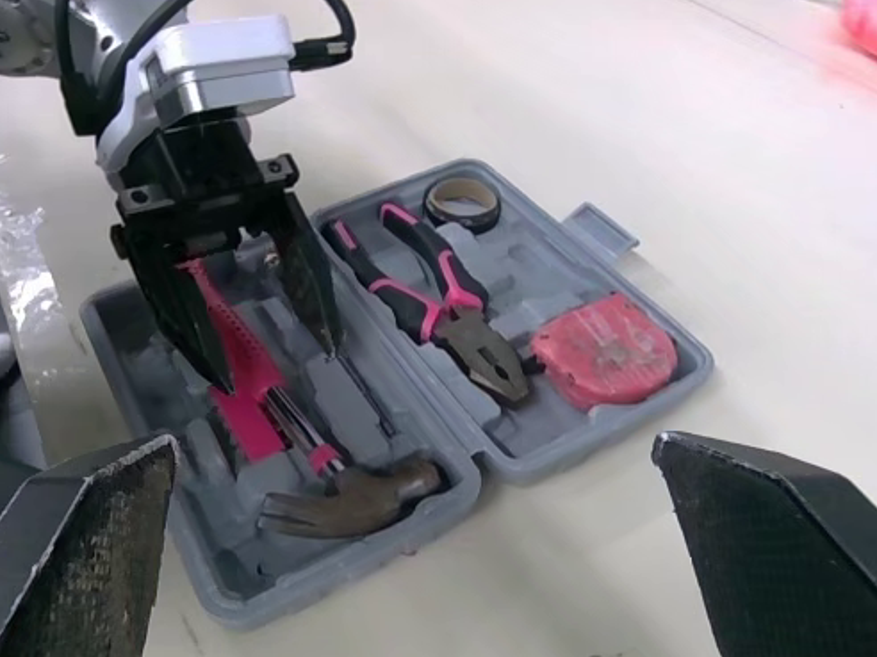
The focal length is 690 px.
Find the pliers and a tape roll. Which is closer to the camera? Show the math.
Pliers: at (450, 324), depth ≈ 32.7 cm
Tape roll: at (466, 202), depth ≈ 38.8 cm
Comparison: 32.7 < 38.8
Closer to the camera: pliers
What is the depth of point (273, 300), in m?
0.35
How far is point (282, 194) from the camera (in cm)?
30.7
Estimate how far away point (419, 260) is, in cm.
36.1
